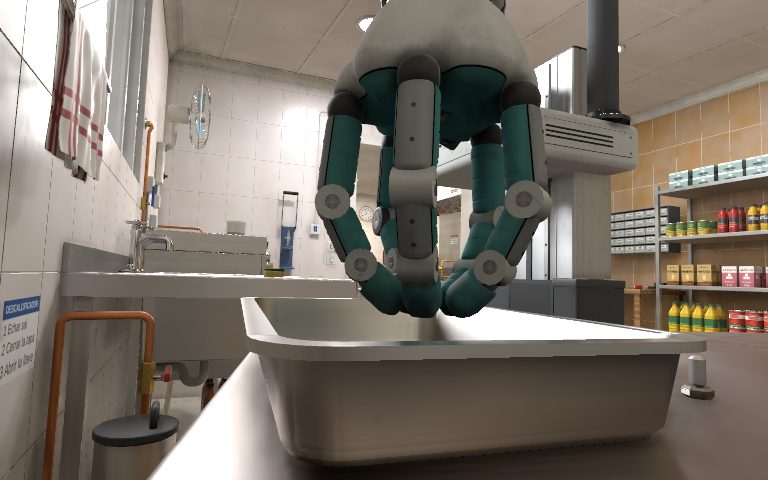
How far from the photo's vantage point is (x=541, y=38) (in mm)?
3148

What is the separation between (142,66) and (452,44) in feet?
7.903

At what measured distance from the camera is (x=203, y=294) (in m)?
1.020

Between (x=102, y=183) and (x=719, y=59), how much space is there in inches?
155.83

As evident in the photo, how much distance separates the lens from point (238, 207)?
3617mm

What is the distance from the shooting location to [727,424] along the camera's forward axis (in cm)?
20.5

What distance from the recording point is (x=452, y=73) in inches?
8.09

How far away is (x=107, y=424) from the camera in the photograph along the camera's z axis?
77.2 centimetres

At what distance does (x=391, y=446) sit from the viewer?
0.473ft

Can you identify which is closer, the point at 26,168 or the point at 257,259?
the point at 26,168

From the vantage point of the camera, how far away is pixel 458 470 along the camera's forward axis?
14.7 cm

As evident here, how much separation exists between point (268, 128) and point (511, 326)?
12.167ft

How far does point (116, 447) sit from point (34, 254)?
33.7 cm

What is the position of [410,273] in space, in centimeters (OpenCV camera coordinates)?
(1.1, 1.4, 19.9)

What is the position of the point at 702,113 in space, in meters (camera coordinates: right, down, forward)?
(2.671, -1.061, 3.935)

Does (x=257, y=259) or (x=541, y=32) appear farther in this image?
(x=541, y=32)

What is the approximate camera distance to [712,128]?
12.636 feet

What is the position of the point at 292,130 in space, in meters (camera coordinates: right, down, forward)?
(-0.744, -0.890, 3.816)

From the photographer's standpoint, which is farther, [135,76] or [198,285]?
[135,76]

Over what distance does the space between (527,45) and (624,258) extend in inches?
95.18

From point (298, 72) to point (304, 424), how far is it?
3967 mm

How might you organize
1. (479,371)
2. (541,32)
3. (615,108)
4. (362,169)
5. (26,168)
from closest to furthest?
(479,371) → (26,168) → (615,108) → (541,32) → (362,169)

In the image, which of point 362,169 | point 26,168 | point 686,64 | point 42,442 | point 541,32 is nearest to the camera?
point 26,168
